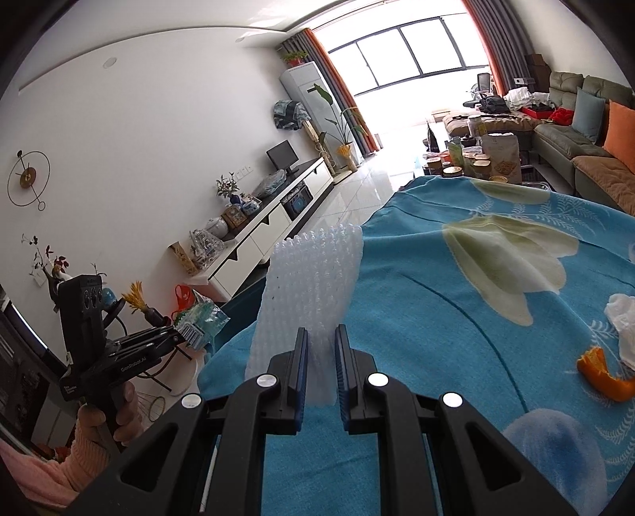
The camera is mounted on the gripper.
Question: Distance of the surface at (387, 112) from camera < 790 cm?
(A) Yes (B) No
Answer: (A) Yes

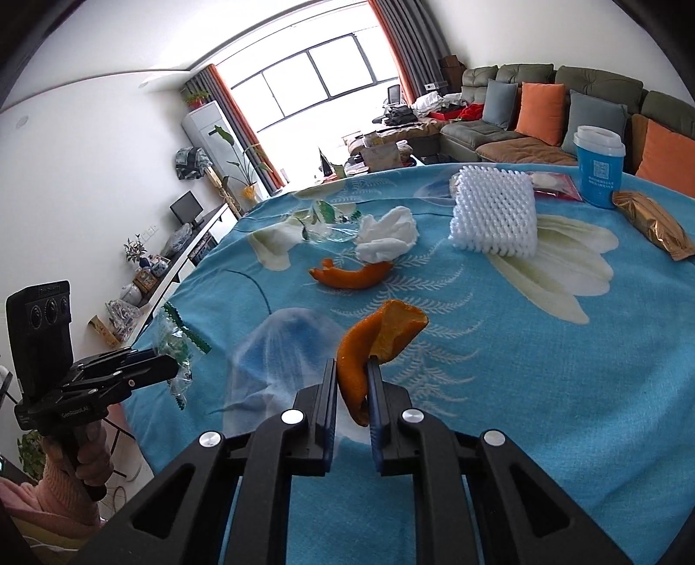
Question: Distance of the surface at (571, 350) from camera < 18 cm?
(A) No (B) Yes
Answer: (B) Yes

